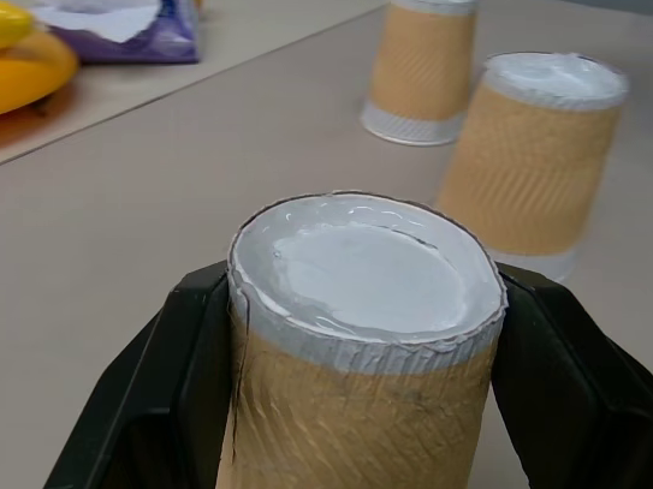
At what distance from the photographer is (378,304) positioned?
0.263 feet

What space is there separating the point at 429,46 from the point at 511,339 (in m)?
0.231

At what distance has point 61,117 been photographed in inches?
12.44

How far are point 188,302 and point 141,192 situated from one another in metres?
0.194

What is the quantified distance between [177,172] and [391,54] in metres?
0.145

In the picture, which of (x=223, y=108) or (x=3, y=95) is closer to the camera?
(x=3, y=95)

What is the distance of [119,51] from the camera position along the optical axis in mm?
376

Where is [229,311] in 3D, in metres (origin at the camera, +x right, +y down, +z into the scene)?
(-0.017, 0.012, 0.084)

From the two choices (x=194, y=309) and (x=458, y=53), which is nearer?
(x=194, y=309)

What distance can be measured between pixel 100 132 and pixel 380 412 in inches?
11.55

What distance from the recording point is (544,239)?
0.197 m

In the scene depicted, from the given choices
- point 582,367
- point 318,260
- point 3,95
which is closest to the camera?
point 582,367

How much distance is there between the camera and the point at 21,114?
31.6cm

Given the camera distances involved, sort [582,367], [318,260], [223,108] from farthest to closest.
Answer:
[223,108] → [318,260] → [582,367]

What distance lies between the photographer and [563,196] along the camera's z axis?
7.34 inches

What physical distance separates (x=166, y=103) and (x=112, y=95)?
44 mm

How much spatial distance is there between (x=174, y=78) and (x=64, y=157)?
0.133 meters

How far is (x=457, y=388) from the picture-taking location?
0.249 feet

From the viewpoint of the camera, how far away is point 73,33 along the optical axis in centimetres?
35.4

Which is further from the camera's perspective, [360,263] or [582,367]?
[360,263]

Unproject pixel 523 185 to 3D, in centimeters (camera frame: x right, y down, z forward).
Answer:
(7.5, -2.3, 18.3)

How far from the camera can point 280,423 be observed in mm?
76

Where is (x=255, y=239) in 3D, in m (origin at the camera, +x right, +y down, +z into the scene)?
(-0.014, -0.001, 0.091)
